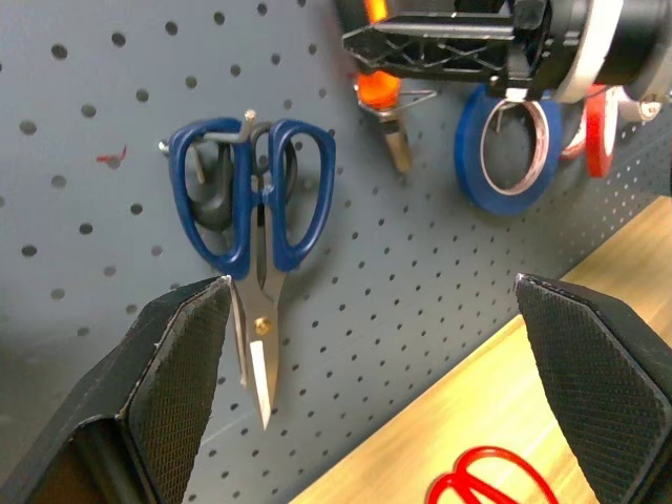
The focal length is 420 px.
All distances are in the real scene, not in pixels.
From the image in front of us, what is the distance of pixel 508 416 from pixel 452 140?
23.1cm

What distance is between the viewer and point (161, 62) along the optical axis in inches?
7.68

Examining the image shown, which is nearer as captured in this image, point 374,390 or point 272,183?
point 272,183

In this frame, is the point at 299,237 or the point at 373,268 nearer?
the point at 299,237

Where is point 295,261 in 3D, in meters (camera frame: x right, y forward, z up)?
(-0.021, 0.225, -0.004)

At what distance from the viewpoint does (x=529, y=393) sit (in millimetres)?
356

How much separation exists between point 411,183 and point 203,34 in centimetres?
16.7

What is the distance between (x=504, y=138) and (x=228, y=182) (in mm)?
247

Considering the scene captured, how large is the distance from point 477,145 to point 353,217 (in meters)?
0.115

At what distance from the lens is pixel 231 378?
10.67 inches

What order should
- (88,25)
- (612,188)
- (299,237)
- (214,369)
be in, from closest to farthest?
(214,369), (88,25), (299,237), (612,188)

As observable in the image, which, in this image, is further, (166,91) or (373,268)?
(373,268)

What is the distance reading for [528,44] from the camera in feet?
0.605

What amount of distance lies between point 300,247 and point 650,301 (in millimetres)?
386

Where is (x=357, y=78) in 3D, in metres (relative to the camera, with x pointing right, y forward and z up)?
(0.015, 0.252, 0.108)

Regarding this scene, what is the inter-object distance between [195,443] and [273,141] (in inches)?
5.91

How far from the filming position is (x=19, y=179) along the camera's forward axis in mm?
179

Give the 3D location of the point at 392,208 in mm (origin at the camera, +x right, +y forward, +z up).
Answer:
(42, 300, 33)

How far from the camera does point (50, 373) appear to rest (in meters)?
0.212

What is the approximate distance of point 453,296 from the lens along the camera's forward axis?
1.230ft

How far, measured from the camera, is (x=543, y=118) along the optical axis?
337 mm

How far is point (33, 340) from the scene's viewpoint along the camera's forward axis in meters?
0.202

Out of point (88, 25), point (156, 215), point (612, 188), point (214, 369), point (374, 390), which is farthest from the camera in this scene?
point (612, 188)
